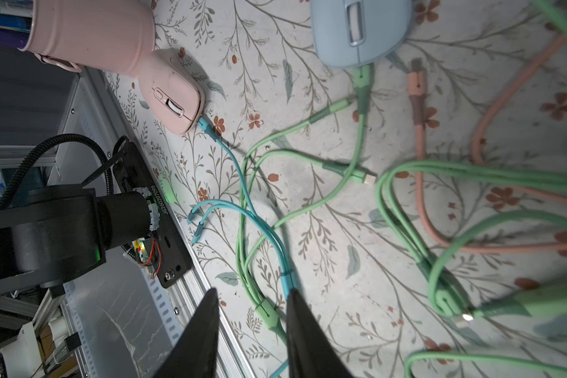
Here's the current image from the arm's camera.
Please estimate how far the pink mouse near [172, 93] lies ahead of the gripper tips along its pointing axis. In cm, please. 18.1 cm
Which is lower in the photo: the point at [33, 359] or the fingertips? the point at [33, 359]
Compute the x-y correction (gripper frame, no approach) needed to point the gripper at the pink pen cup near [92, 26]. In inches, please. left 6.8 in and up 4.4 in
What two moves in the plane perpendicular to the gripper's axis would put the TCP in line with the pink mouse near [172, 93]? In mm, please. left 88 mm and up 55 mm
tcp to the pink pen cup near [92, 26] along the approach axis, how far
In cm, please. 21.1 cm
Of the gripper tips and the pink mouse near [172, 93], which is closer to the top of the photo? the pink mouse near [172, 93]
